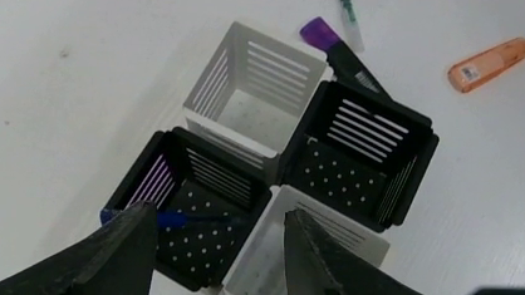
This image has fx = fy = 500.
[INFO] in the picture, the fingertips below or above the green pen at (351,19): below
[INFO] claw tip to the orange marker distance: 0.381m
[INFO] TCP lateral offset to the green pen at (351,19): 0.111m right
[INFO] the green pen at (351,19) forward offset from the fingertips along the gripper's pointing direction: 0.319m
